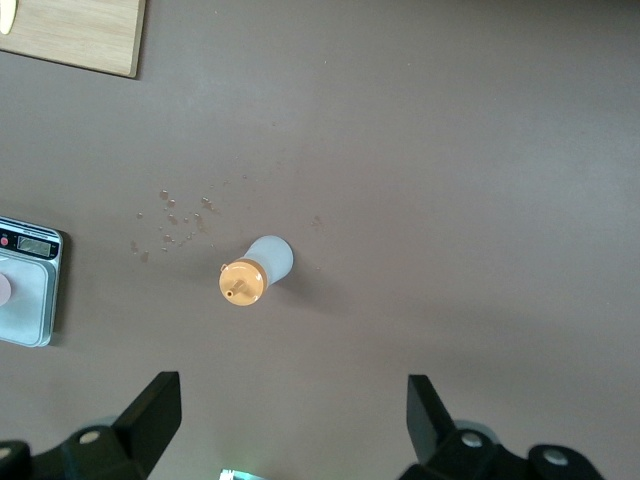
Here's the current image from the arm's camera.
**How far from the camera would you say pixel 519,230 is?
1) 1.046 meters
2) 0.570 meters
3) 1.918 meters
4) 3.518 meters**
2

**What's the spatial distance between pixel 306,377 and pixel 19,17?
1) 0.698 meters
2) 6.947 meters
3) 3.229 meters
4) 1.501 meters**
1

**distance camera pixel 456,157
1) 1.982 meters
2) 0.562 meters
3) 3.721 meters
4) 1.055 meters**
2

**Report the depth value at pixel 306,377.
1) 0.635 meters
2) 0.319 meters**
1

